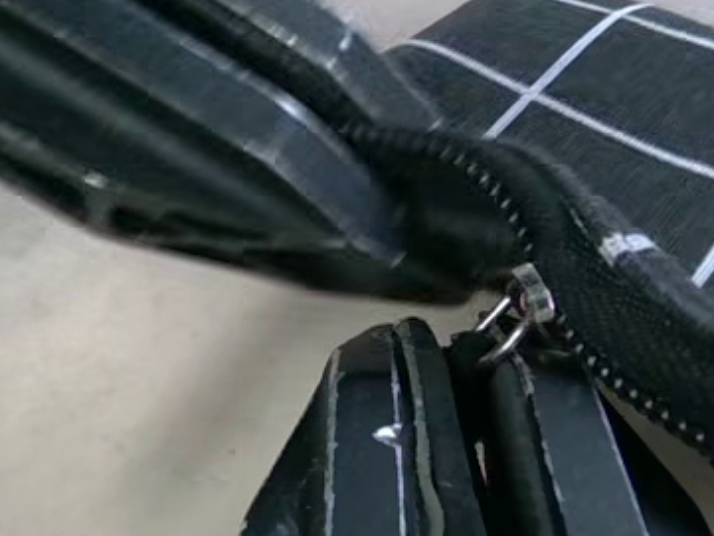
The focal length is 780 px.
Could you estimate how far point x=444, y=76 is from the camera in mm? Tell me briefly. Close to 140 mm.
Tell me if point x=463, y=422 is beyond 100 mm from the camera. Return a boolean. False
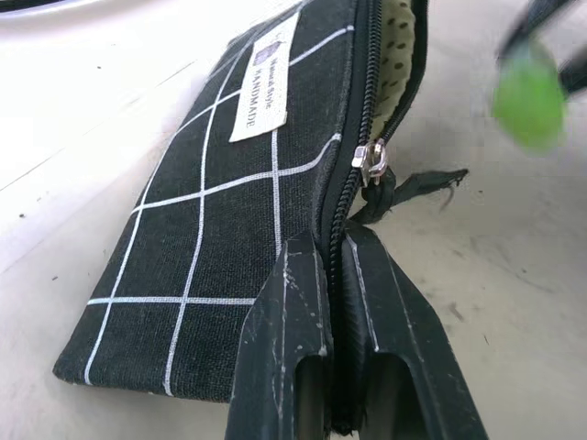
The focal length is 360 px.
Could you estimate how far point x=117, y=344 is from the camera in mm? Tell me briefly. Close to 122 mm.
Tell me if point x=564, y=335 is beyond 70 mm from the camera. Return a boolean. True
